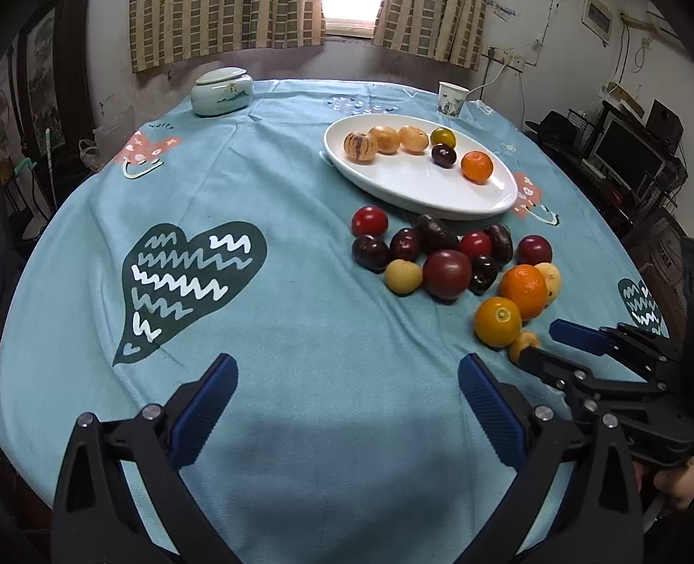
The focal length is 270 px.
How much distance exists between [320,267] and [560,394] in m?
0.23

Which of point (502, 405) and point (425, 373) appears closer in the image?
point (502, 405)

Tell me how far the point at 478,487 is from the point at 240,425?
0.497 feet

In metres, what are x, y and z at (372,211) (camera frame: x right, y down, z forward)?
(0.021, -0.061, 0.228)

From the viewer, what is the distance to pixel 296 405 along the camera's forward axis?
0.493 feet

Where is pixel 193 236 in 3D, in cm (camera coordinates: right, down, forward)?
(-14.3, -4.2, 22.4)

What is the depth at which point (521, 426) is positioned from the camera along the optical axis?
0.06m

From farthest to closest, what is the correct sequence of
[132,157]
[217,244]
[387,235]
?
[132,157] → [387,235] → [217,244]

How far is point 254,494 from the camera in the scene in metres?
0.11

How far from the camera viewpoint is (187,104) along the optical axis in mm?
466

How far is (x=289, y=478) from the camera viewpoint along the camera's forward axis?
4.77 inches

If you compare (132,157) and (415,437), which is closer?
(415,437)

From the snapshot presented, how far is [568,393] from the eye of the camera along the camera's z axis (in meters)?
0.11

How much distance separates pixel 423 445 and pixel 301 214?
218 mm

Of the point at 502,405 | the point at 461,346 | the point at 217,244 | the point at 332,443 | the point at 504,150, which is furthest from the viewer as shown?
the point at 504,150

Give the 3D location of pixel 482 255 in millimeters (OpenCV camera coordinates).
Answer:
(115, -22, 211)

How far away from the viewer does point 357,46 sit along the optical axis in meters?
0.83

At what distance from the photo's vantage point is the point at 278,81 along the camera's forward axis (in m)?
0.58

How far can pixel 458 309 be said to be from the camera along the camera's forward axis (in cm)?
20.4

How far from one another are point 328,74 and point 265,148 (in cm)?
93.2

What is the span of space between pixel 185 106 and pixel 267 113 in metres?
0.24

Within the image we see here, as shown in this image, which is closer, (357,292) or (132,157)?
(357,292)

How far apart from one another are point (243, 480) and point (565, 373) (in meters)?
0.19
